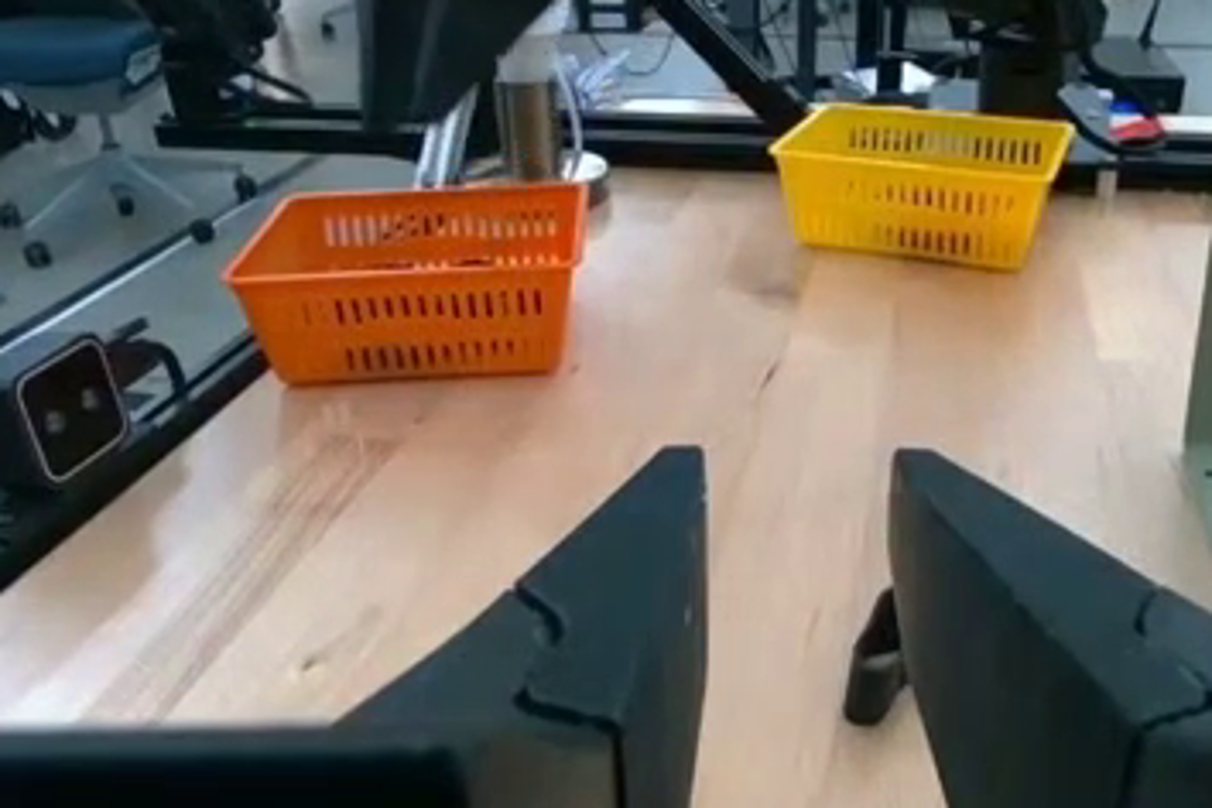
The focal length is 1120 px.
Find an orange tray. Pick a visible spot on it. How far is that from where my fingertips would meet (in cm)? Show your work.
Where the fingertips would meet: pixel (816, 496), depth ≈ 10.9 cm
Orange tray: pixel (395, 282), depth ≈ 46.7 cm
Ahead = object depth − fingertip depth = 46.7 − 10.9 = 35.8 cm
Right of the fingertips ≈ -14.2 cm
Down from the fingertips ≈ -2.9 cm
Total distance = √(ahead² + right² + down²) = √(35.8² + (-14.2)² + (-2.9)²) = 38.6 cm
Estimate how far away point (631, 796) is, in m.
0.06
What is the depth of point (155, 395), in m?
0.47
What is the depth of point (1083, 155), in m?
0.71
